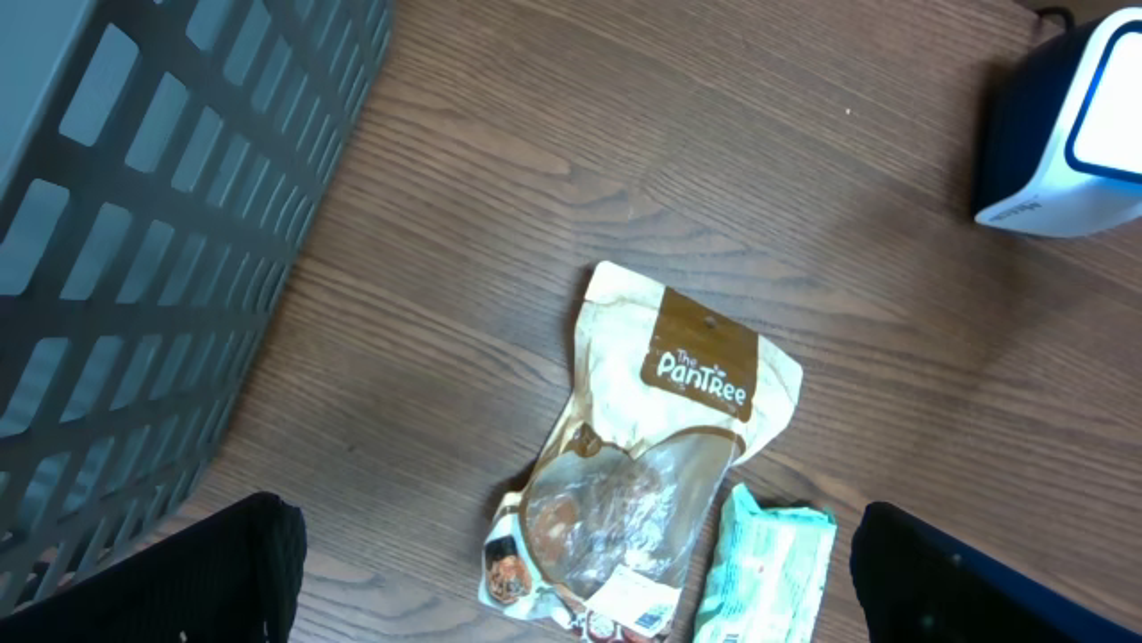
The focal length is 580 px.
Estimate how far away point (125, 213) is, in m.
0.160
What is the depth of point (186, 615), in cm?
7.2
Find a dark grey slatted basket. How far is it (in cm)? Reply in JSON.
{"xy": [181, 108], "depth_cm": 16.5}
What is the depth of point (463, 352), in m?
0.363
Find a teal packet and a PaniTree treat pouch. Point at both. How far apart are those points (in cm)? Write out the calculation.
Teal packet: at (768, 577), depth ~ 35.6 cm
PaniTree treat pouch: at (687, 384), depth ~ 33.0 cm
Gap in the image plane ~ 13.4 cm
Depth gap = 35.6 - 33.0 = 2.6 cm
Distance = sqrt(gap in the image plane**2 + depth gap**2) = sqrt(13.4**2 + 2.6**2) = 13.6 cm
